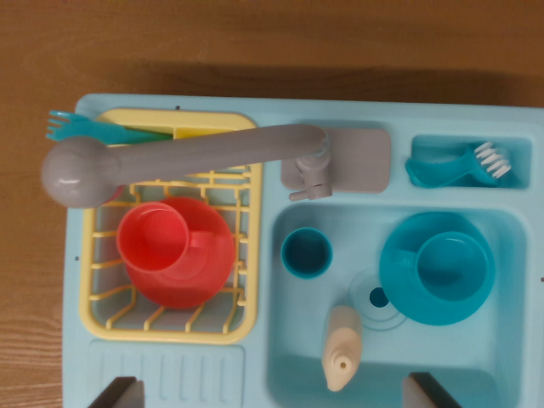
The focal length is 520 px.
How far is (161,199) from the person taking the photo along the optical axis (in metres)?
0.48

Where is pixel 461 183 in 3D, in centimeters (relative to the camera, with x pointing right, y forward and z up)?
(15.0, 42.1, 2.1)

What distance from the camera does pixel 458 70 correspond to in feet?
1.68

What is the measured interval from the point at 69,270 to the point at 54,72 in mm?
226

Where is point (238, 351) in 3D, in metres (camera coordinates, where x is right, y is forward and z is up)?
(-0.030, 0.417, -0.114)

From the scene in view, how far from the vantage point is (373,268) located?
0.48m

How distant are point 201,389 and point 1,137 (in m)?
0.33

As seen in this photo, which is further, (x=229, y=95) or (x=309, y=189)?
(x=229, y=95)

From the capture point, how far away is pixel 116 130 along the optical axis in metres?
0.42

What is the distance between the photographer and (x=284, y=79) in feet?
1.71

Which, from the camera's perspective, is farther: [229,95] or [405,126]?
[229,95]

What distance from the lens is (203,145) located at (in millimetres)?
243

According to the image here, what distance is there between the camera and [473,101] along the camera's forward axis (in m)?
0.51

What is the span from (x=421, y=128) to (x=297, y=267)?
152 millimetres

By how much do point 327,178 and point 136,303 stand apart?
22.3 cm

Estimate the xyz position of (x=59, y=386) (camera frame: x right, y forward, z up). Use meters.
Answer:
(-0.216, 0.524, -0.176)

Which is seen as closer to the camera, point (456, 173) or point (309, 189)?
point (309, 189)

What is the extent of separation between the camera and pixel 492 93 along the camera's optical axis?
51.0 centimetres

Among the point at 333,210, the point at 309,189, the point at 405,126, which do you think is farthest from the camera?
the point at 333,210

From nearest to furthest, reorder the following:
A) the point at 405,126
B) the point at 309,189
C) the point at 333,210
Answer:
the point at 309,189 < the point at 405,126 < the point at 333,210

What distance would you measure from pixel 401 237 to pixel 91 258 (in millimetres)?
265

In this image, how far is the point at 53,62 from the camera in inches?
21.11

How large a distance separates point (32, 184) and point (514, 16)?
50.6cm
